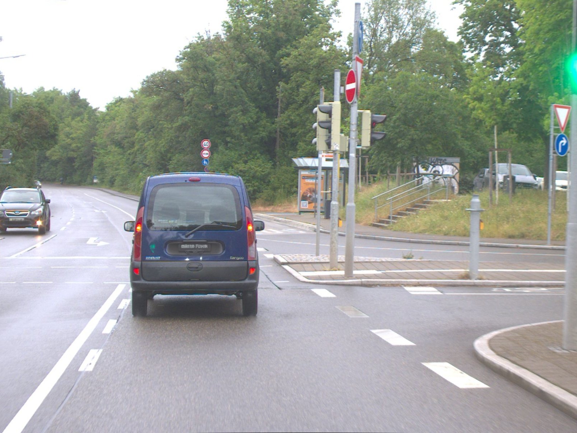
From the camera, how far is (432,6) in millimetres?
79376

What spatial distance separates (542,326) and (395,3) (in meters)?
66.5

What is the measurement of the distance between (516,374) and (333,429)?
2.71 m

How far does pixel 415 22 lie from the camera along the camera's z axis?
78.1 metres

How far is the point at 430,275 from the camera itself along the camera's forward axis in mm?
21471

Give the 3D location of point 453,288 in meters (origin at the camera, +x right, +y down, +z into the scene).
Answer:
(2.73, 1.18, 20.53)

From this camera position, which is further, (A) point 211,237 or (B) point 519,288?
(B) point 519,288

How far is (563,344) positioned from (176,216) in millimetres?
5419

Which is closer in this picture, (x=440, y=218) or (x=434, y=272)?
(x=434, y=272)

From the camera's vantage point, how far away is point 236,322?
14822mm

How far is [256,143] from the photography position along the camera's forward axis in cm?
7610

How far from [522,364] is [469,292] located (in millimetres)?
8910

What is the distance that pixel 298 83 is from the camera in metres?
73.9

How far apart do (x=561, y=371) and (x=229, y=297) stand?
18.9ft

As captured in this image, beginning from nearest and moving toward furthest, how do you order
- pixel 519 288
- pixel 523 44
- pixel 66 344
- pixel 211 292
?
pixel 66 344 → pixel 211 292 → pixel 519 288 → pixel 523 44

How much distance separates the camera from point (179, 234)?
48.2ft

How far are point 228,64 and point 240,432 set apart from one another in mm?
72106

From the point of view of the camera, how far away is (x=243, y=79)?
75.5 m

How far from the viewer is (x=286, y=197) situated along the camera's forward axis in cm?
7168

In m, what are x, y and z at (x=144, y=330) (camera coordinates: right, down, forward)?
(-1.62, 1.27, 13.93)

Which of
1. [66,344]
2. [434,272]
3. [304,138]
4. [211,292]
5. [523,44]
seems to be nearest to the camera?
[66,344]

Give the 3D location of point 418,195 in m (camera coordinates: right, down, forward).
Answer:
(4.97, -0.80, 47.08)

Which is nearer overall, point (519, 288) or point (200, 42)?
point (519, 288)
